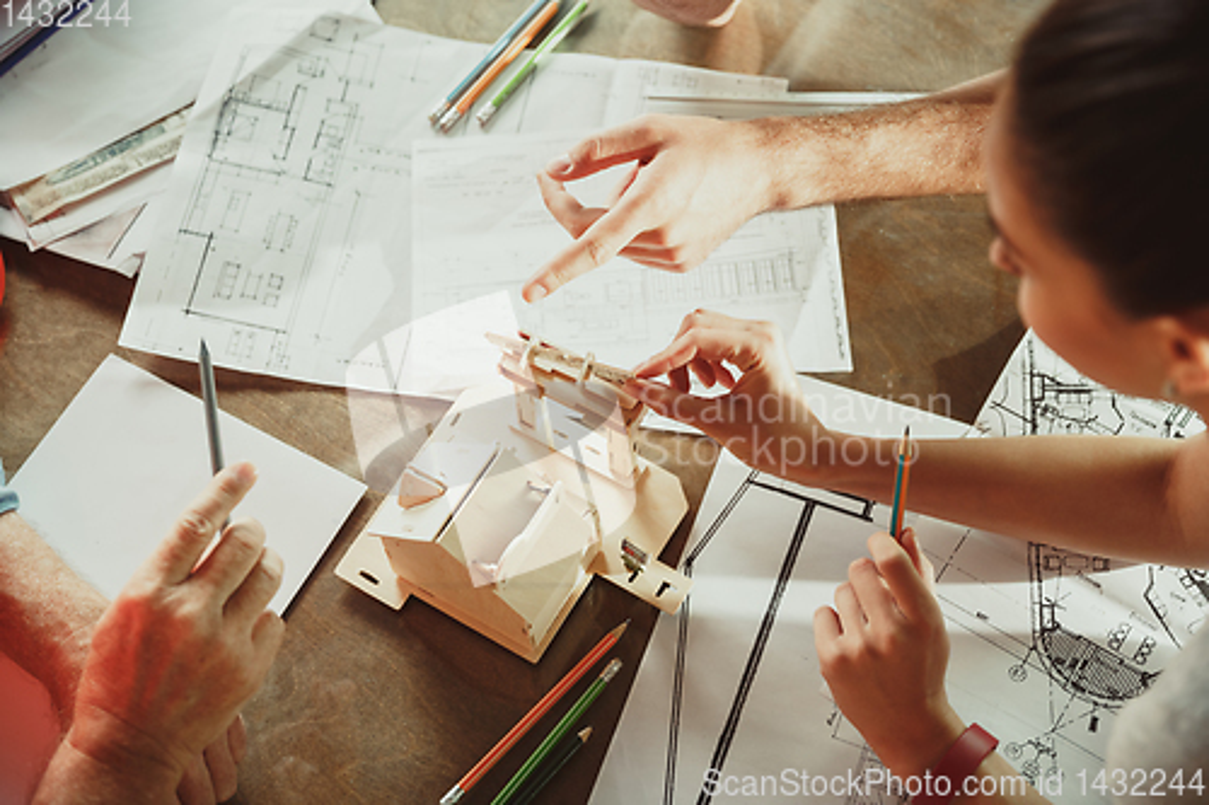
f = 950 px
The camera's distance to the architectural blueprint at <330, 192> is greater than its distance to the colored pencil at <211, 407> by 24 cm.
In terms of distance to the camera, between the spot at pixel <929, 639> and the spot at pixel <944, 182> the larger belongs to the spot at pixel <944, 182>.
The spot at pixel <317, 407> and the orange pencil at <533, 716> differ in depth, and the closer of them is the orange pencil at <533, 716>.
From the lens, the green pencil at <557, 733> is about 59 cm away.
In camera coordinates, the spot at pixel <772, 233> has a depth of 75 cm.
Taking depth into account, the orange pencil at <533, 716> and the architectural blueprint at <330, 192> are 45 cm apart.
